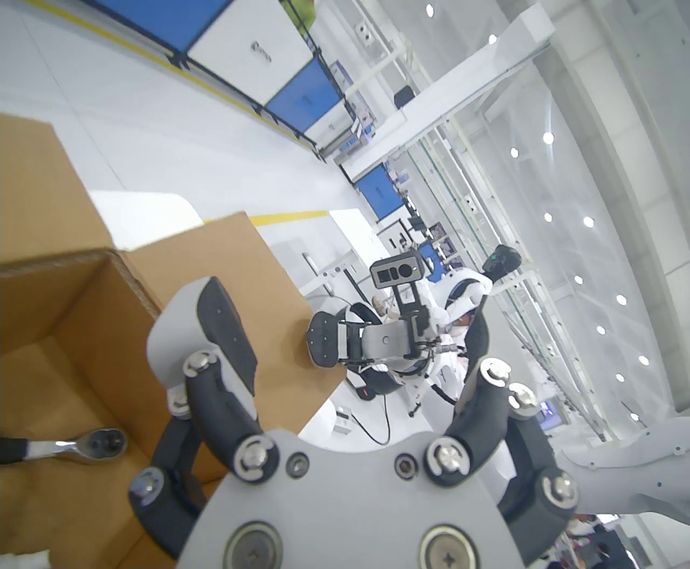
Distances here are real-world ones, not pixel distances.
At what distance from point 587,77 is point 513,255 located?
4071mm

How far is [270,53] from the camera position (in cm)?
256.0

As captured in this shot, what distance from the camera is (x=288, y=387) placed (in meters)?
0.272

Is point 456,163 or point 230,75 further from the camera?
point 456,163

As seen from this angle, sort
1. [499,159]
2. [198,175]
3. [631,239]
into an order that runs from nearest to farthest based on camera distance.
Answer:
[198,175], [631,239], [499,159]

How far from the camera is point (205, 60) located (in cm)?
226.0

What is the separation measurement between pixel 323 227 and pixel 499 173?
15.394ft

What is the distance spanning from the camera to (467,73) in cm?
419.4

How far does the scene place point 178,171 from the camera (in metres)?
1.520

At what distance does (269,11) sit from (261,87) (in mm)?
928

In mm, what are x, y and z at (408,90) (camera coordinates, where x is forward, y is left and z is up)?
(4761, -1082, 3697)

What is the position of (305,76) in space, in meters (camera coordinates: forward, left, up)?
(3.146, 0.589, 2.634)

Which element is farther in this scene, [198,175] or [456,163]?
[456,163]

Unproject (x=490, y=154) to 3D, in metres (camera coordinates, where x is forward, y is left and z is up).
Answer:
(5.592, -3.085, 2.890)

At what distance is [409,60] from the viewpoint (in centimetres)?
456.6

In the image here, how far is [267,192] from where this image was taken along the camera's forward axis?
2.456 metres

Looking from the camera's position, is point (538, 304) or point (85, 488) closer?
point (85, 488)

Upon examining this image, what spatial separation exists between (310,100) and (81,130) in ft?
10.908

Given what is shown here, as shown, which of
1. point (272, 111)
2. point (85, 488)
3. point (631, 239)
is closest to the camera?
point (85, 488)

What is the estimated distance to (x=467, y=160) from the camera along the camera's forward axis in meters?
5.666

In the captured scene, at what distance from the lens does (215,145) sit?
6.751ft

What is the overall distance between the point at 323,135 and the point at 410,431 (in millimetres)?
5039

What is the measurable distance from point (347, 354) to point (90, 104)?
6.233 ft
